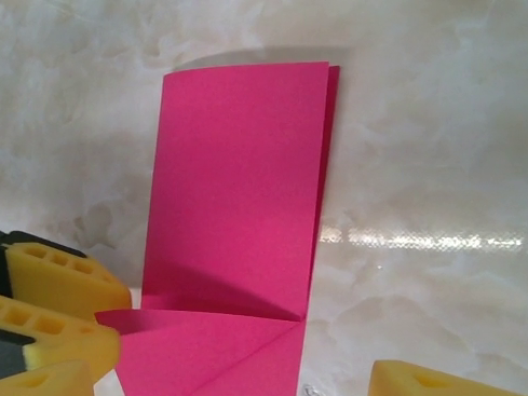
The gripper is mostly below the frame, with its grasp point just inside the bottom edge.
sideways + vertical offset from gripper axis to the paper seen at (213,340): Move 8 millimetres to the left and 59 millimetres down.
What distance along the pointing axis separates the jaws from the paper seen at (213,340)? 80 millimetres ahead.
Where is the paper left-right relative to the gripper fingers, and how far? My estimate is 8 millimetres to the left.
